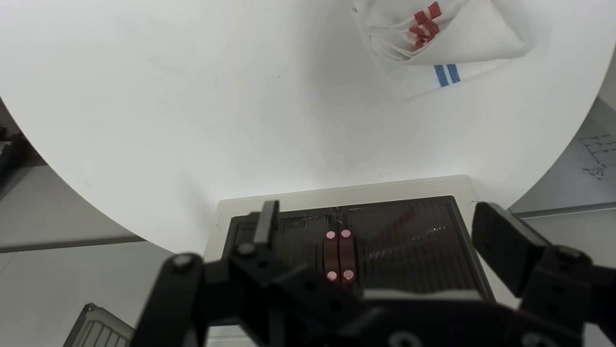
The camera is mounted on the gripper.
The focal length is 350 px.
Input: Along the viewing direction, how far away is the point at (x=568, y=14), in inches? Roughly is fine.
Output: The point at (x=568, y=14) sits about 18 inches away.
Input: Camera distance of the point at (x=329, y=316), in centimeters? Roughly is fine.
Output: That's 8 centimeters.
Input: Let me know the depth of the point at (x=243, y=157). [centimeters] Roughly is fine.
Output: Depth: 62 centimeters.
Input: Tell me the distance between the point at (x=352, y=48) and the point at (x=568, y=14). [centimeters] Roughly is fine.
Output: The distance is about 27 centimeters.
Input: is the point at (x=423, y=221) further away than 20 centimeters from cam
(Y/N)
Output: Y.
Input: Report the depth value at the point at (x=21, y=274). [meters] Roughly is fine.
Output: Maybe 1.11 meters.
